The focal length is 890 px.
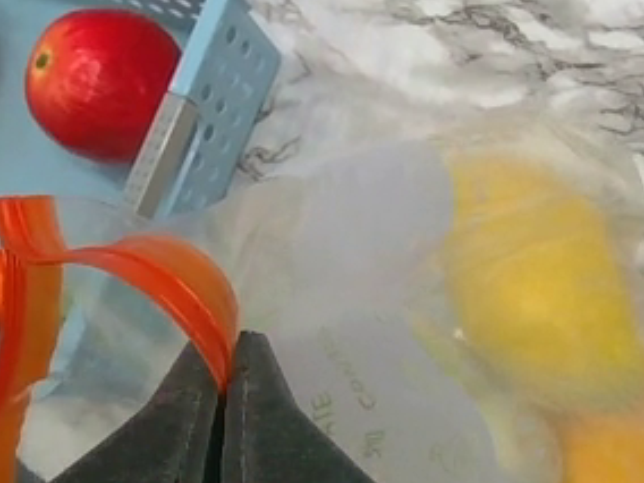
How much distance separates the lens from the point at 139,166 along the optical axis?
37.4 cm

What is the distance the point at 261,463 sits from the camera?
0.09 m

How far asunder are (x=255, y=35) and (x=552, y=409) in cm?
22.2

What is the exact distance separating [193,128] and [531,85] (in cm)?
15.3

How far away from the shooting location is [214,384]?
0.12m

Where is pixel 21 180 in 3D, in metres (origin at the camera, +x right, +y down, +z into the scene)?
(-0.174, -0.035, 0.505)

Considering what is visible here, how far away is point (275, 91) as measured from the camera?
0.46 metres

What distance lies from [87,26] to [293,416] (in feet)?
1.15

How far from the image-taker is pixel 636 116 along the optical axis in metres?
0.39

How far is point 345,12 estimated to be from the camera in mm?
453

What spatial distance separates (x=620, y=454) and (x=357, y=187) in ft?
0.56

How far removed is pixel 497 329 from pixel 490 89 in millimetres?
148

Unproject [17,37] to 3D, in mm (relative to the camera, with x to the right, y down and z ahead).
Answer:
(-188, -126, 536)

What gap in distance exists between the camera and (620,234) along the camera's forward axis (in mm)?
375

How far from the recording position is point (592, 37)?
402 mm

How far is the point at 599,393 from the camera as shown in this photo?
29.7 cm

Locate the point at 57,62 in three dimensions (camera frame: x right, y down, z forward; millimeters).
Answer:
(-126, -85, 417)

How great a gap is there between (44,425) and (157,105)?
17.8cm
